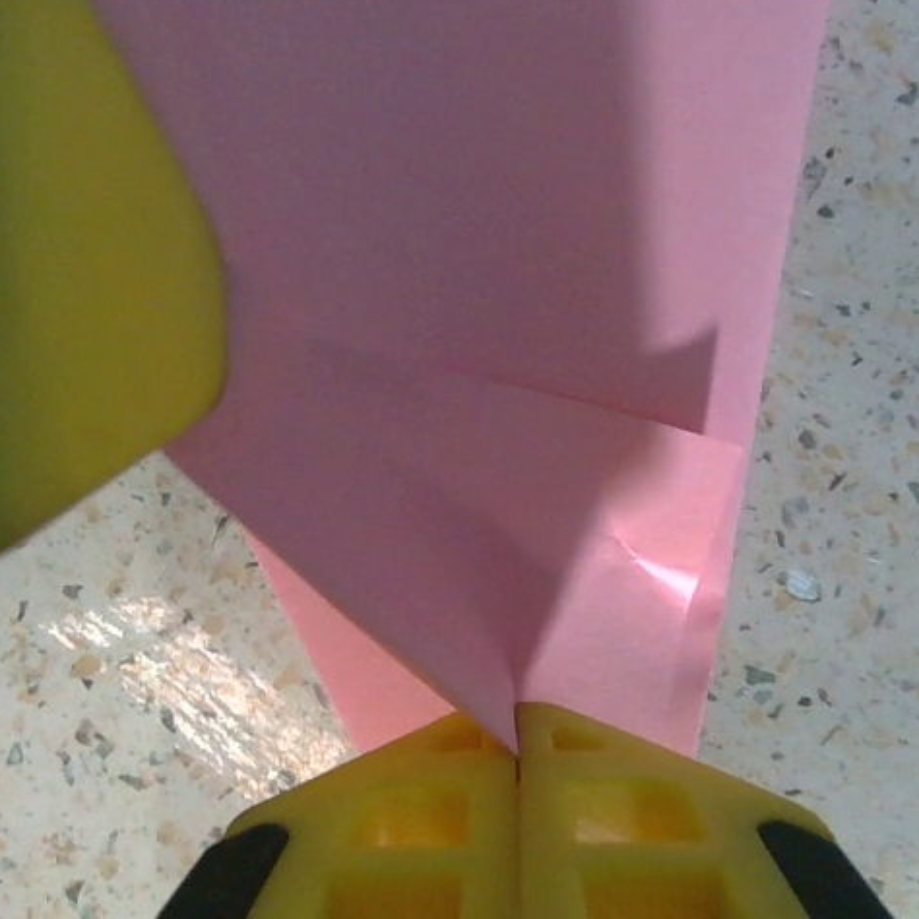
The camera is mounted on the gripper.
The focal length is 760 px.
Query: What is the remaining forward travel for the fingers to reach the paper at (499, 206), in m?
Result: Around 0.040 m
